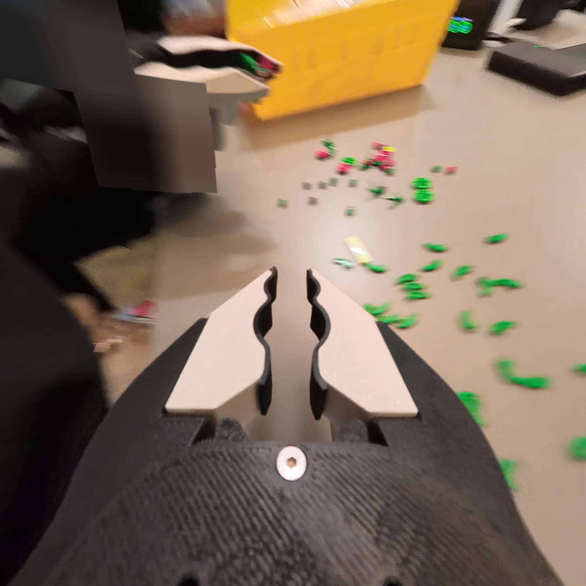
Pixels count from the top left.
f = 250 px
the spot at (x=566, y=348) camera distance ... 17.4 cm.
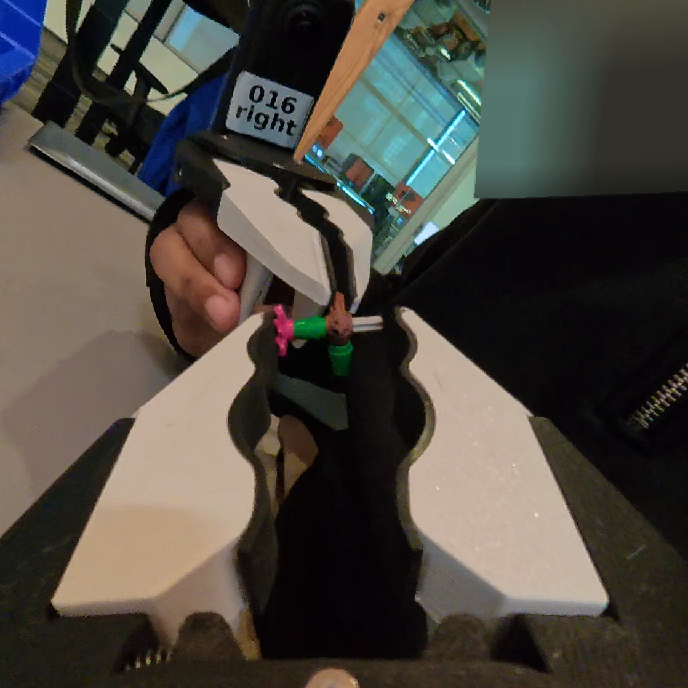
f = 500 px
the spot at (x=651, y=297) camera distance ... 18.8 cm.
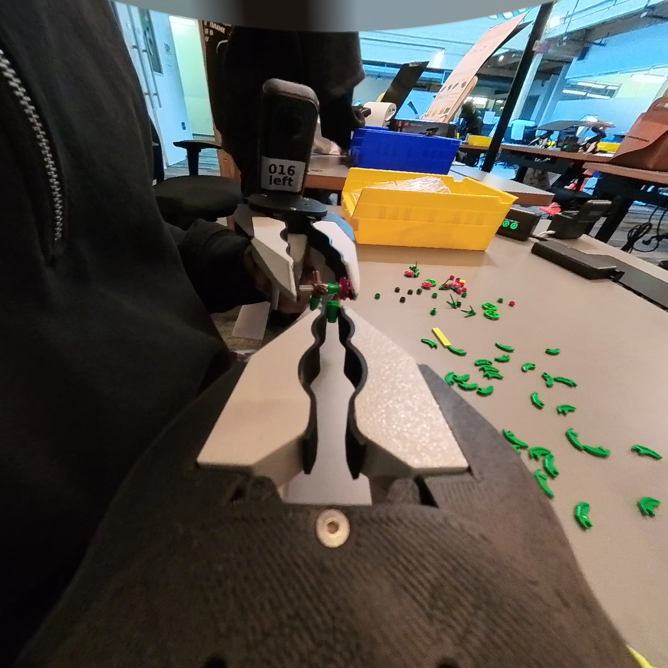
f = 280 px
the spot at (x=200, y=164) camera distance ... 377.3 cm.
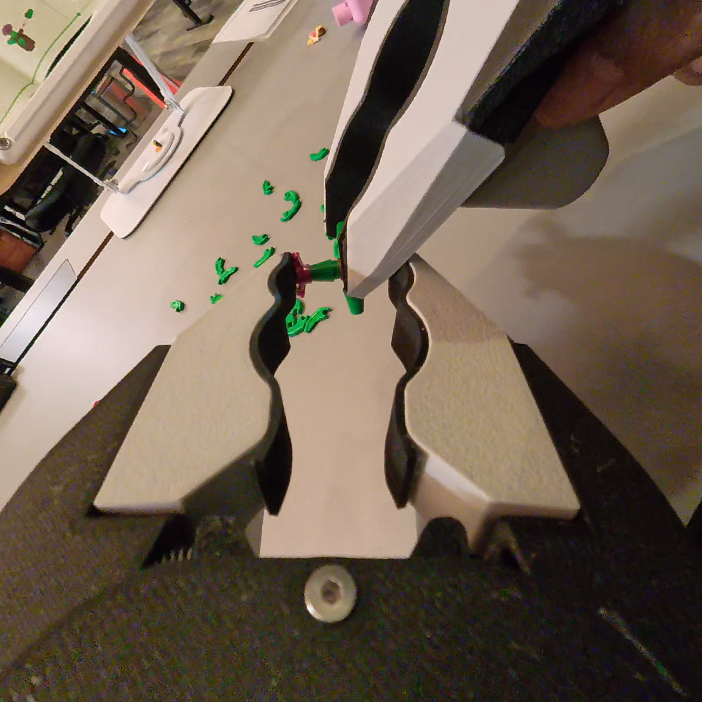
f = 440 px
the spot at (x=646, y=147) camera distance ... 17.2 cm.
